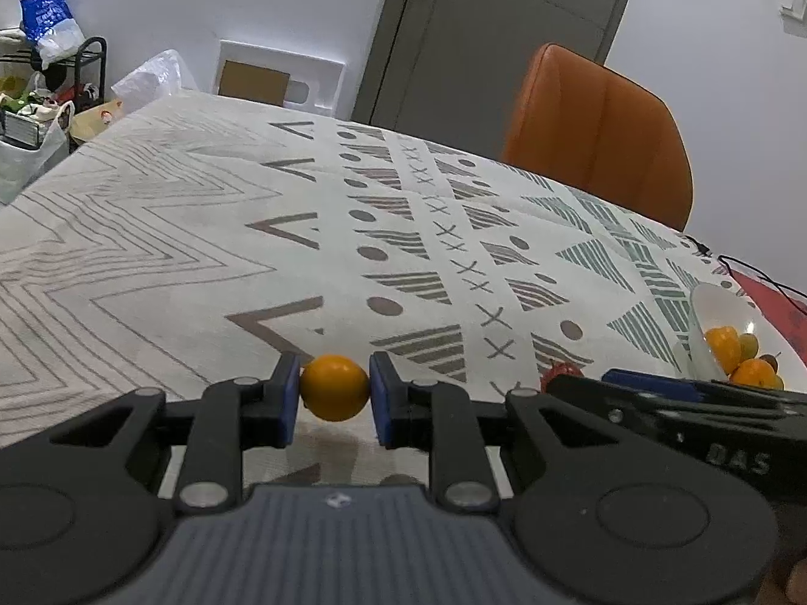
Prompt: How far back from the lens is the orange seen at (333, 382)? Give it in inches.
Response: roughly 5.0 inches

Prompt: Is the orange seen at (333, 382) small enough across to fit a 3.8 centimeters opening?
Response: yep

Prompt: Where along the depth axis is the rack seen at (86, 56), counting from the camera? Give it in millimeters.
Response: roughly 1386 millimeters

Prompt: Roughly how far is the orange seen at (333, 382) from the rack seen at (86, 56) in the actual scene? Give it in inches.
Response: roughly 69.0 inches

